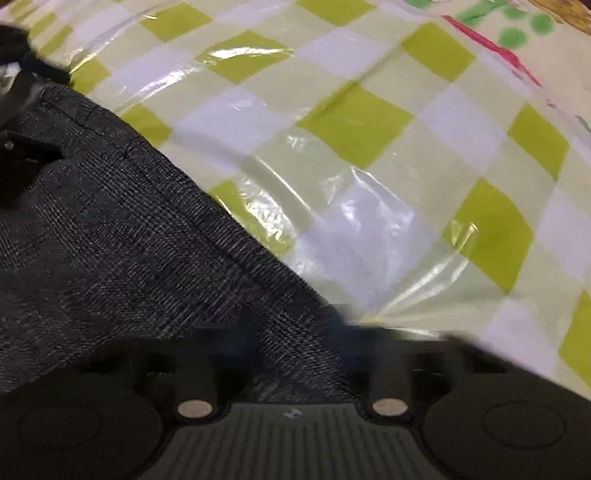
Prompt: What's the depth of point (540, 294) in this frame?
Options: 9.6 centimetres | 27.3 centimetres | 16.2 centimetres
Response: 16.2 centimetres

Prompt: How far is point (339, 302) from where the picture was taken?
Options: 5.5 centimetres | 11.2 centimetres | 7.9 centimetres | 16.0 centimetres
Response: 16.0 centimetres

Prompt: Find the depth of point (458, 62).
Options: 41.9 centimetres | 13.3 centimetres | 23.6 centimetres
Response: 23.6 centimetres

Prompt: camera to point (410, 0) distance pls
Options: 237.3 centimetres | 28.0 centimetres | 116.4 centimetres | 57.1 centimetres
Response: 28.0 centimetres

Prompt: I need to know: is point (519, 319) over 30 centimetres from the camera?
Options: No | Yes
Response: No

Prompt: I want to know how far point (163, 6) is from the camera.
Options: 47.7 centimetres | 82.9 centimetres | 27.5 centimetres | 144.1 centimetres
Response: 27.5 centimetres

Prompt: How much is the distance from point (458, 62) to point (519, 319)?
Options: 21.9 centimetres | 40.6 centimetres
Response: 21.9 centimetres

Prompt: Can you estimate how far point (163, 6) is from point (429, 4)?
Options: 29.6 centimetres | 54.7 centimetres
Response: 29.6 centimetres

